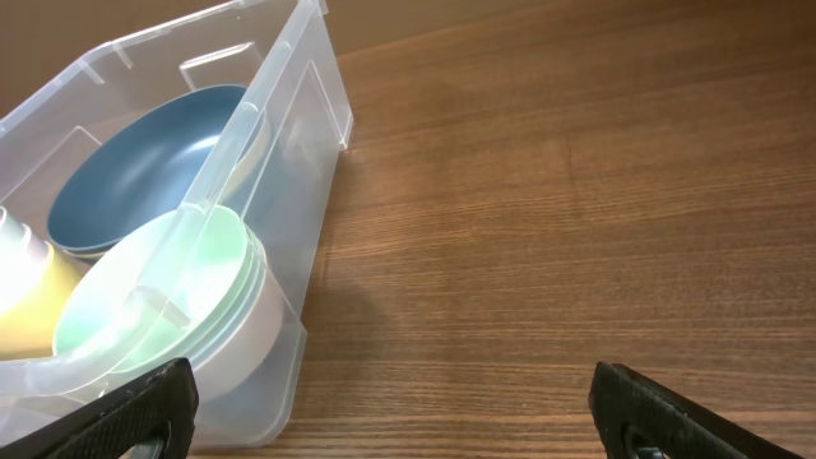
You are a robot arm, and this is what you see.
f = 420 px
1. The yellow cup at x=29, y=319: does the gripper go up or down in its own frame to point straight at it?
down
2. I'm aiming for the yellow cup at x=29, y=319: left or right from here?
left
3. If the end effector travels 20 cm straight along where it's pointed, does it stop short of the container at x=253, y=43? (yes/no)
Yes.
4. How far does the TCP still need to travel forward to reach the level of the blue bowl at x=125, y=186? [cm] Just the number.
31.3
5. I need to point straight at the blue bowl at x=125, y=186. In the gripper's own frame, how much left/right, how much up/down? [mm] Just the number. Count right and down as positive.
-278, 60
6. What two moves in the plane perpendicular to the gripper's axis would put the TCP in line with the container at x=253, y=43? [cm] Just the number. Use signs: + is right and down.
-15.7, -6.8
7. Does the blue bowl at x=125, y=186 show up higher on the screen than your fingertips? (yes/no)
Yes.
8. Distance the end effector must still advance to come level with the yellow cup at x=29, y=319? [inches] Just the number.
4.8
